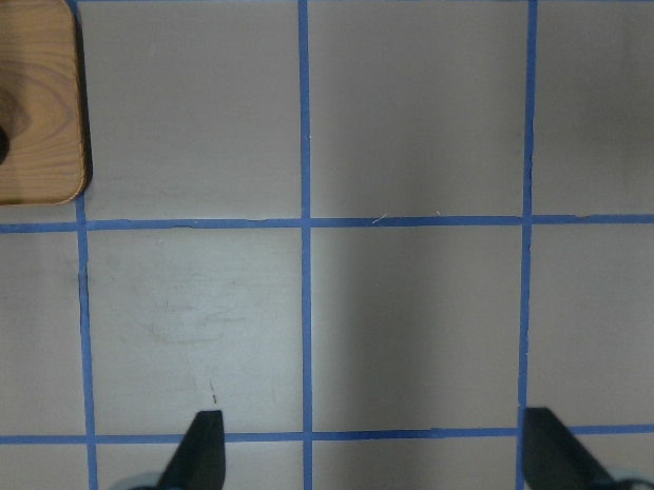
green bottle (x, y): green bottle not found
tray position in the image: (35, 95)
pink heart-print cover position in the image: not visible
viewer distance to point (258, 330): 53.8 centimeters
